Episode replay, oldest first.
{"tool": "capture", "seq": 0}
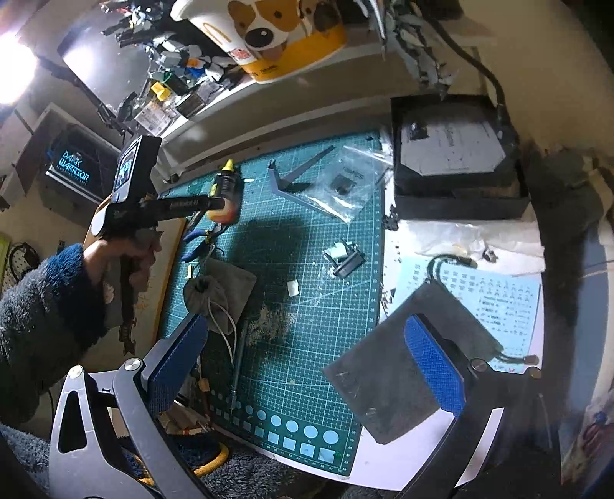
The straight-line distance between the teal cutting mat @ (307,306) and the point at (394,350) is 0.107 m.
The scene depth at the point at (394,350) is 0.198 m.
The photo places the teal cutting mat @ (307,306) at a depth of 0.260 m.
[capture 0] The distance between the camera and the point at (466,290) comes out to 0.186 m.
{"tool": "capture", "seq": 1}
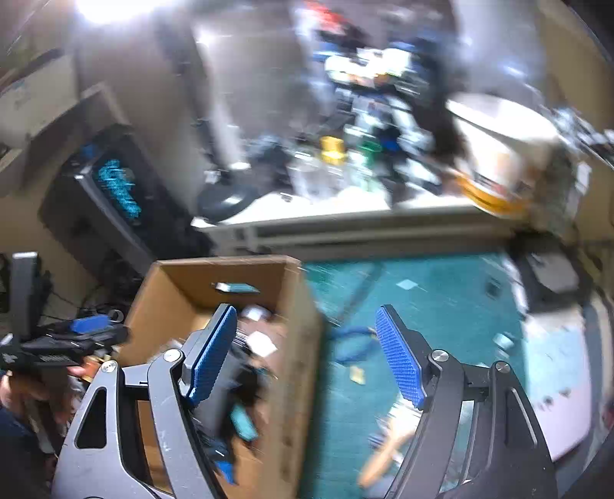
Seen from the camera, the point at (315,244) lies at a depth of 0.508 m.
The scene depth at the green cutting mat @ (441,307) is 0.342 m.
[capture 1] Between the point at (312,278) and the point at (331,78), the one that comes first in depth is the point at (331,78).
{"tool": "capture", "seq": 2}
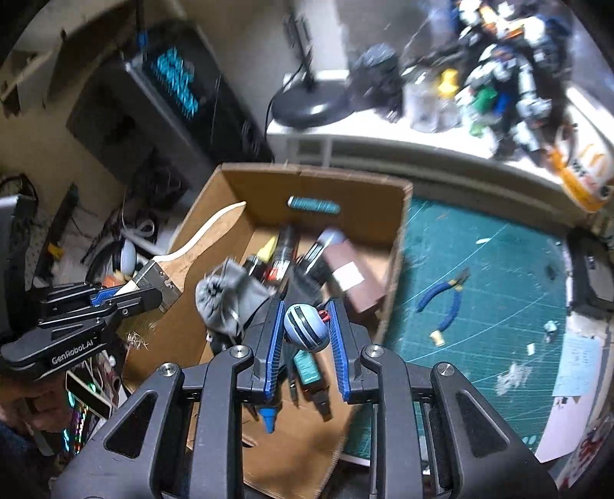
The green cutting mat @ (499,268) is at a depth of 0.302 m.
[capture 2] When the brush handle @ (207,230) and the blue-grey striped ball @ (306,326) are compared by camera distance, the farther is the brush handle.
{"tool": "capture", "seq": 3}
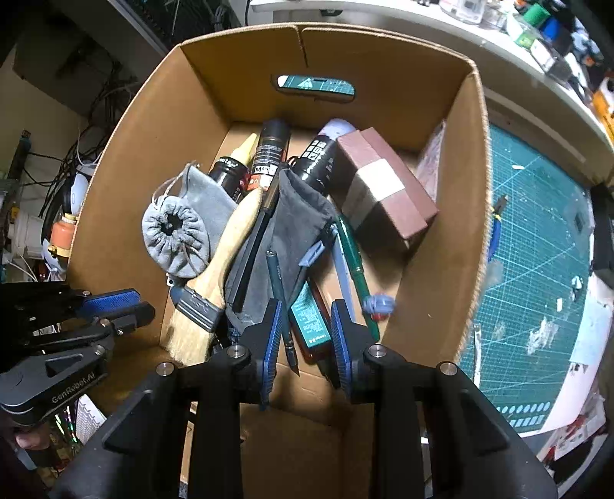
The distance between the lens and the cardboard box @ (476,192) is 0.097 m.
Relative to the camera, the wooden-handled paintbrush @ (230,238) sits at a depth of 0.203 m.
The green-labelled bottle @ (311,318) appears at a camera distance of 0.202 m.
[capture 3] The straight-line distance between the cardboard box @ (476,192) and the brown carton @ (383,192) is 0.067 m.
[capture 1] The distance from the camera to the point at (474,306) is 0.321 m.
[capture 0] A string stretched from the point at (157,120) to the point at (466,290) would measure 0.539 m.
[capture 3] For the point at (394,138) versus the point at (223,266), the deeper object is the point at (394,138).
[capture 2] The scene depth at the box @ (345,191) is 0.287 m.
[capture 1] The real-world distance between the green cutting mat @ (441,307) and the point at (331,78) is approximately 0.439 m.
